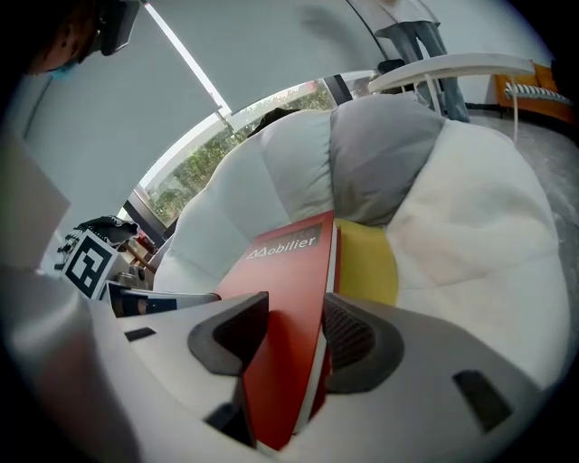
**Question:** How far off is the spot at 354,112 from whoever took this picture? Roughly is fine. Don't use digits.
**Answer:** Two hundred twenty-seven millimetres.

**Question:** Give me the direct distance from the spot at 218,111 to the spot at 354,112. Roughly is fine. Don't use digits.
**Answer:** Seven hundred eighteen millimetres.

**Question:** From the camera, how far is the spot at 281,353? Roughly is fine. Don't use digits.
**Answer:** Seventy-five millimetres.

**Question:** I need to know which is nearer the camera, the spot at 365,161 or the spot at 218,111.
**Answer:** The spot at 365,161.

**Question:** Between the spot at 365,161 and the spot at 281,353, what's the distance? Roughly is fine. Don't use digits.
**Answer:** Two hundred eighty-four millimetres.

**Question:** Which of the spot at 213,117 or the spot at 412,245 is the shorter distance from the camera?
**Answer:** The spot at 412,245.

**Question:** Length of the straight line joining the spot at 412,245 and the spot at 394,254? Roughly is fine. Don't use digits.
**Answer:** Twenty-seven millimetres.

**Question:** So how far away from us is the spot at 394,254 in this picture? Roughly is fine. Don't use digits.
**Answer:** One hundred fifty-five millimetres.

